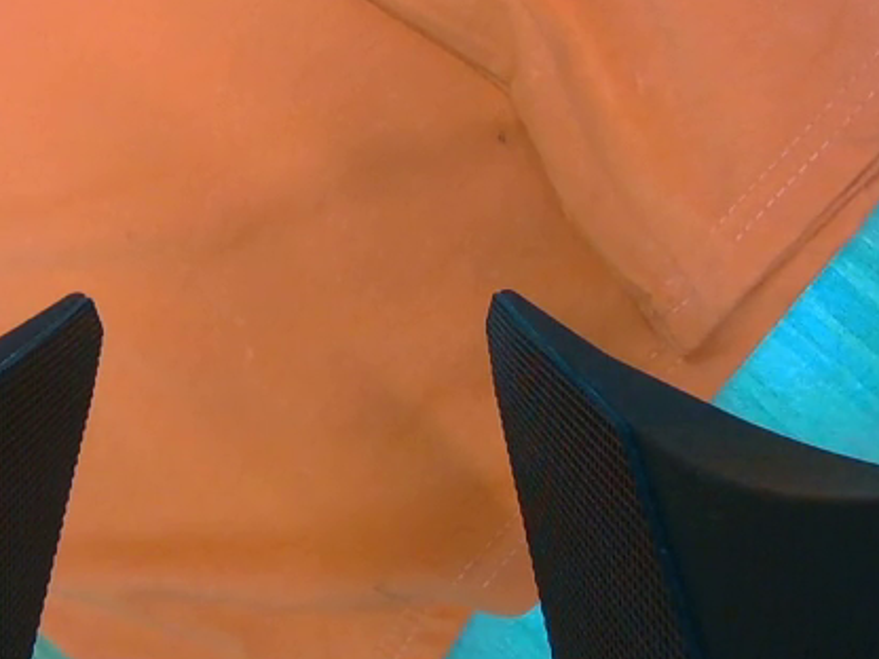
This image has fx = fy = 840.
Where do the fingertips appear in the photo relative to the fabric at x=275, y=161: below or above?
Below
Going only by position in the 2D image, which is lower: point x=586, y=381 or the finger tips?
Point x=586, y=381
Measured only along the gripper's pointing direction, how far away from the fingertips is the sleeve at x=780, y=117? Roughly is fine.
7 centimeters
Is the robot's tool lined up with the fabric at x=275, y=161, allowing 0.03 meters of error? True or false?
False
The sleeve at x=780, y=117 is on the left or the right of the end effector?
Right
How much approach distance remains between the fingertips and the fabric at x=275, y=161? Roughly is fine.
10 centimeters
